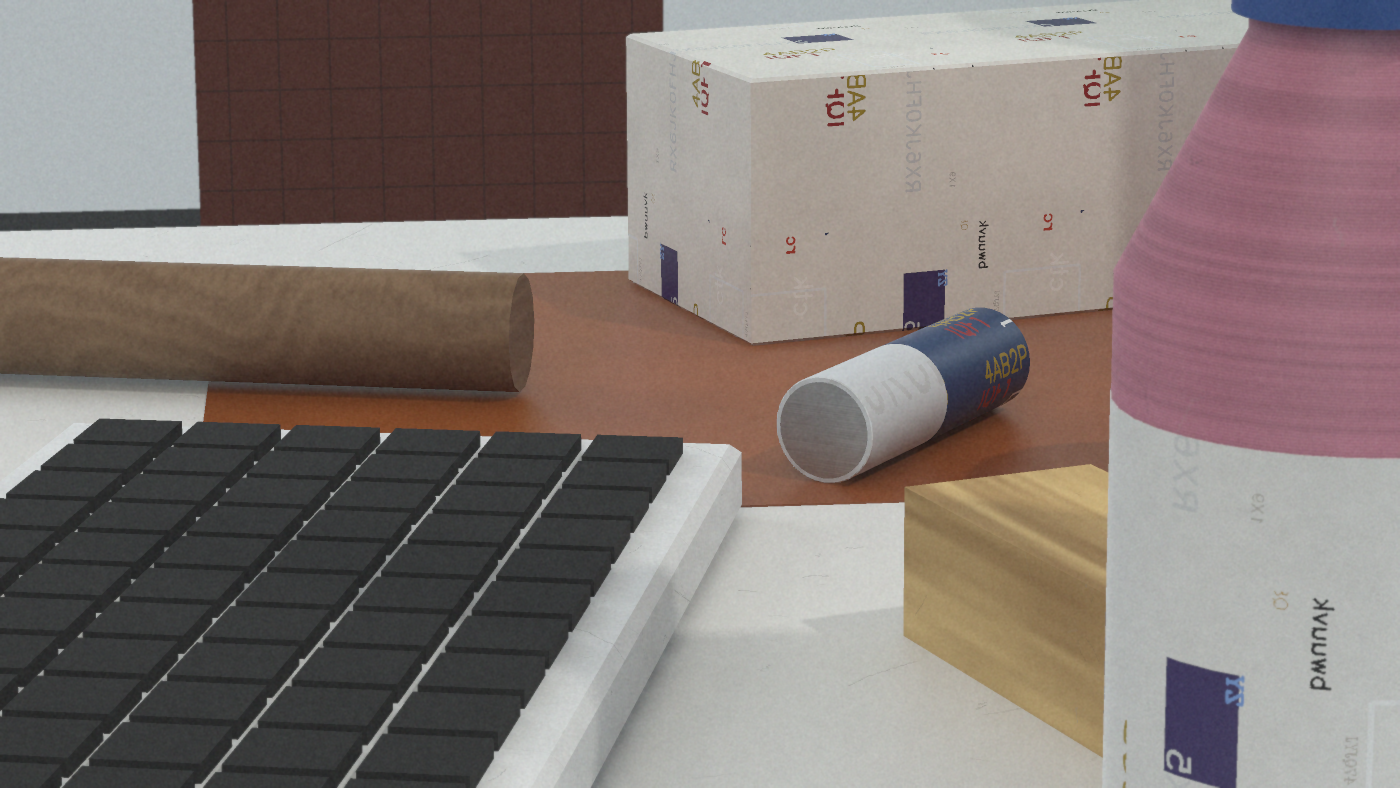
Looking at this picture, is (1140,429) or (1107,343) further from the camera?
(1107,343)

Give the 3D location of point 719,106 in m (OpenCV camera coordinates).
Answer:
(0.004, -0.064, 0.850)

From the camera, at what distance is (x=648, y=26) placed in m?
2.354

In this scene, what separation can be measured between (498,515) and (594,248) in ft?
1.003

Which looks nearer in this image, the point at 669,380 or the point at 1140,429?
the point at 1140,429

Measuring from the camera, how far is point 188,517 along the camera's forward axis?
2.148 ft

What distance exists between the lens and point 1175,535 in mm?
430

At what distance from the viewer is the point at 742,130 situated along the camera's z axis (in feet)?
2.752

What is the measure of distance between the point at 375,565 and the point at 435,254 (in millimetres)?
326

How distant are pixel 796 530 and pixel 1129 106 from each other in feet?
0.674

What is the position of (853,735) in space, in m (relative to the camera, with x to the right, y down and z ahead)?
(0.024, 0.053, 0.591)

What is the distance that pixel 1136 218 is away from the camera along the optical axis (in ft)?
2.876

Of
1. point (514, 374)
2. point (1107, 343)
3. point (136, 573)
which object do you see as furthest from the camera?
point (1107, 343)

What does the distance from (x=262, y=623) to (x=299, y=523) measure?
0.064 meters

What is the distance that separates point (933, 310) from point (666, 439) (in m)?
0.173

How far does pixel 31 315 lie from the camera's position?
807 mm

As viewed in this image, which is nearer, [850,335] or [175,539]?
[175,539]

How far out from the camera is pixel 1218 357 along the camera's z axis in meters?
0.421

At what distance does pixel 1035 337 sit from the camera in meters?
0.854

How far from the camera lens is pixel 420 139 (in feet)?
7.733

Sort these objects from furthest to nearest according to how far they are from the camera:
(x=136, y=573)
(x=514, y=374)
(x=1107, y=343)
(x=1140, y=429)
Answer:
1. (x=1107, y=343)
2. (x=514, y=374)
3. (x=136, y=573)
4. (x=1140, y=429)

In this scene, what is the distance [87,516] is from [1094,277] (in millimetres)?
295

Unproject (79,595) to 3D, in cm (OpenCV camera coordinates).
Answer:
(-9.9, 3.2, 60.8)
